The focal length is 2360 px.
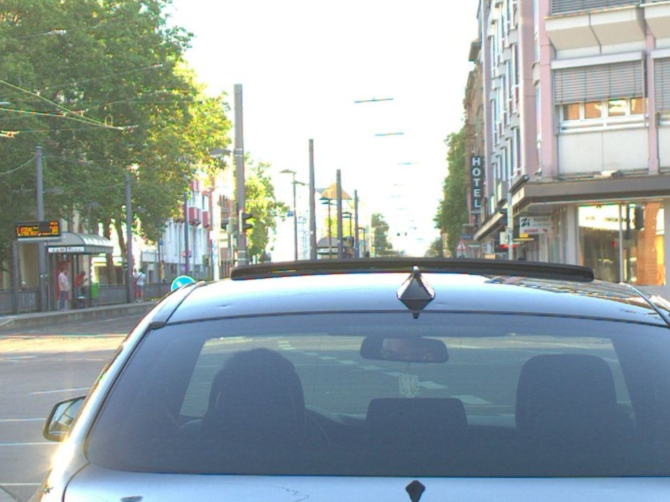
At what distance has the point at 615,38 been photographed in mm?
59871

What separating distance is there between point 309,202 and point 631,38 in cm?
1906

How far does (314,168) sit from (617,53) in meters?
18.5

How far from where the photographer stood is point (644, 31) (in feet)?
194

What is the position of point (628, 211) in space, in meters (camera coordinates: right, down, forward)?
(8.80, -1.17, 71.15)

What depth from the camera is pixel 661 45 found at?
194ft

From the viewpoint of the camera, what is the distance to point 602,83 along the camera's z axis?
198 ft

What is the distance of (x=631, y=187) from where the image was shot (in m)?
59.2

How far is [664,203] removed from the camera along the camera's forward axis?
223 feet

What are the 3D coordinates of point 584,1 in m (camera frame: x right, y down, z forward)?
(6.40, -6.33, 60.69)

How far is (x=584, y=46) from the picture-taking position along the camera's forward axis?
60813 mm

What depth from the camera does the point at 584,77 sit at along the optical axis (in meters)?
60.6

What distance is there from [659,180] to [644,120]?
1797 mm

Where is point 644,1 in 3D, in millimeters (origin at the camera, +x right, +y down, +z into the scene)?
(7727, -6191, 59173)

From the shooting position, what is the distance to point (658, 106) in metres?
64.7
